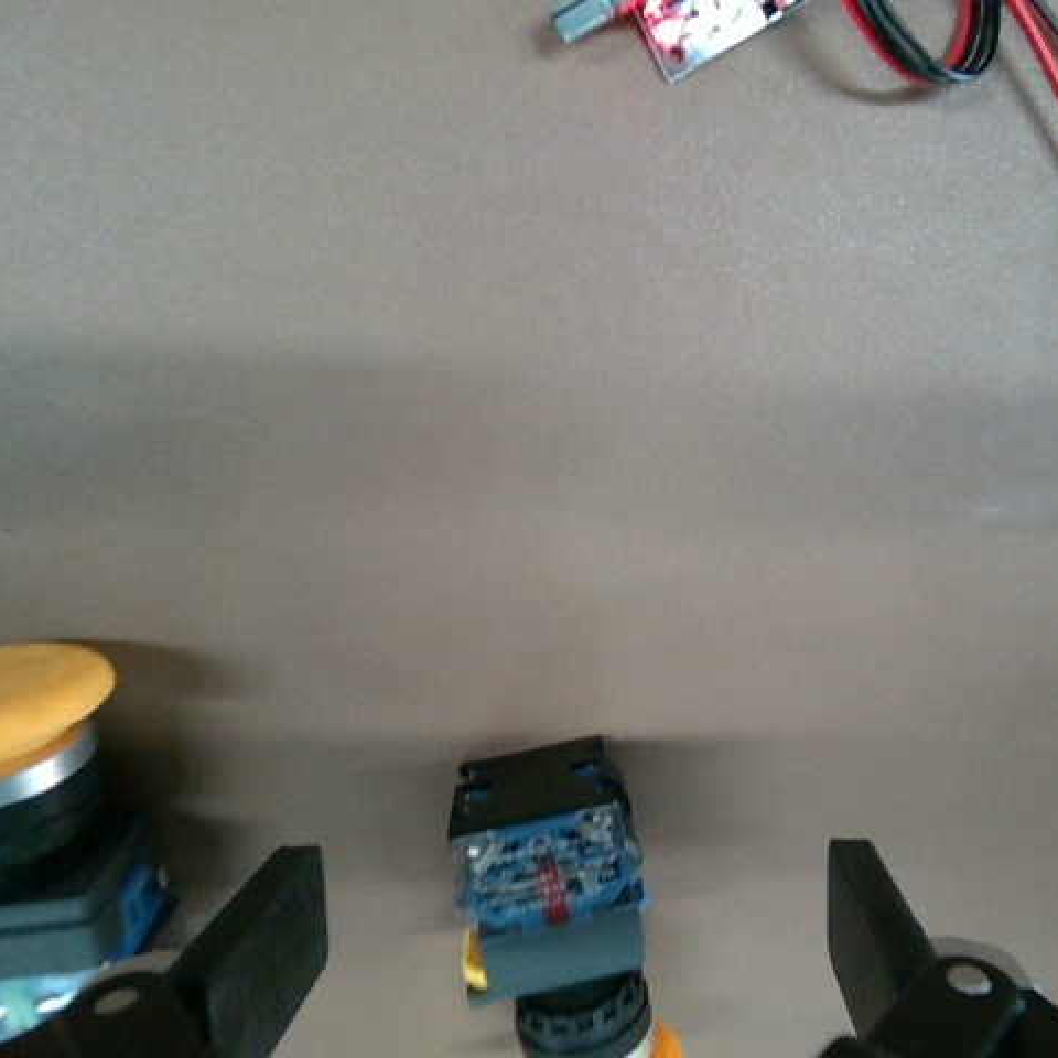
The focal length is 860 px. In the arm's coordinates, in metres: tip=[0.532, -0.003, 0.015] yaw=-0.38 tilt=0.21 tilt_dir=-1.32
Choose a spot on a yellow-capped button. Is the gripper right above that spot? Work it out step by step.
Yellow-capped button: at (552, 902)
Where the gripper would land: (581, 861)
Offset right in the image ≈ -0.006 m
Offset up in the image ≈ -0.008 m
Image right, in the arm's axes = (cos(yaw), sin(yaw)) = (cos(-0.38), sin(-0.38)) = (0.929, -0.371)
Image up, in the arm's axes = (-sin(yaw), cos(yaw)) = (0.371, 0.929)
Move = offset right × image right + offset up × image up = -0.006 × (0.929, -0.371) + (-0.008) × (0.371, 0.929) = (-0.009, -0.005) m
Target = tip + move = (0.532, -0.003) + (-0.009, -0.005) = (0.523, -0.008) m
Distance to move = √((-0.009)² + (-0.005)²) = 0.010 m
Lined up (within 0.02 m)? 0.010 < 0.02, so yes
